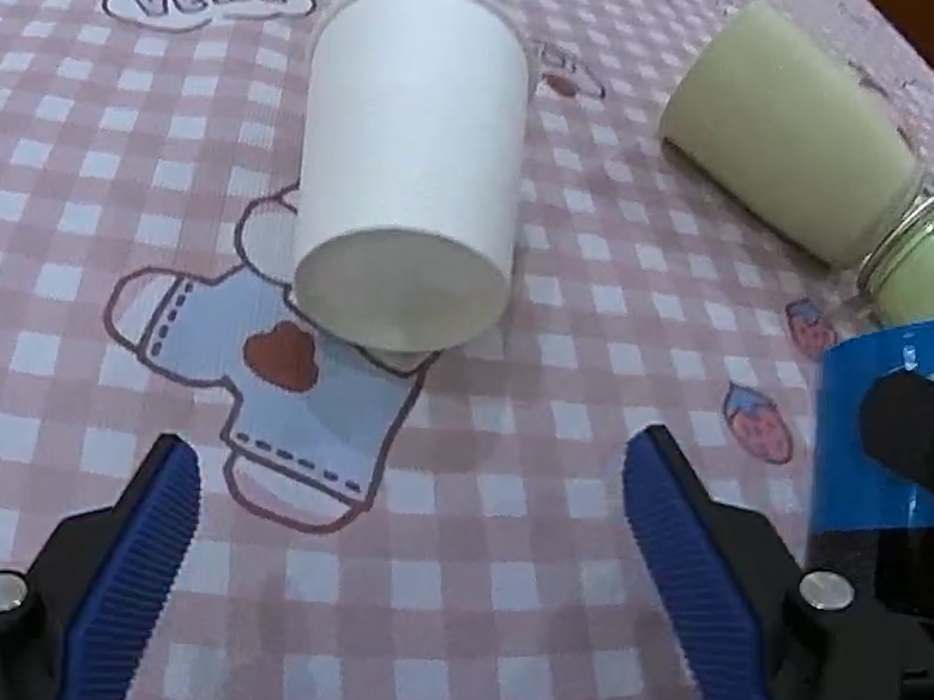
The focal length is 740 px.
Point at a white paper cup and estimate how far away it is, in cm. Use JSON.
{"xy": [417, 68], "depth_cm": 18.7}
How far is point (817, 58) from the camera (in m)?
0.26
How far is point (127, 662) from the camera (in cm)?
7.8
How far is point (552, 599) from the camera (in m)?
0.16
